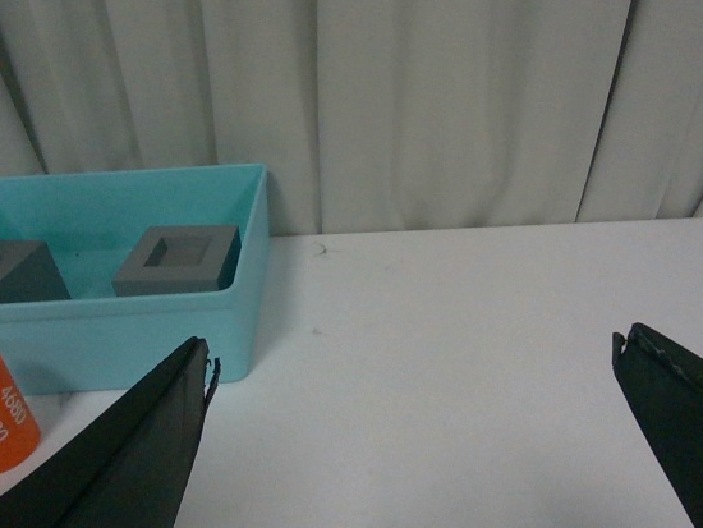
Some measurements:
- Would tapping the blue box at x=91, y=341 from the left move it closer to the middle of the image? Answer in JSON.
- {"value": "yes"}
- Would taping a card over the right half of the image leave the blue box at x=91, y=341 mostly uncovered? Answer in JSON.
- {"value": "yes"}
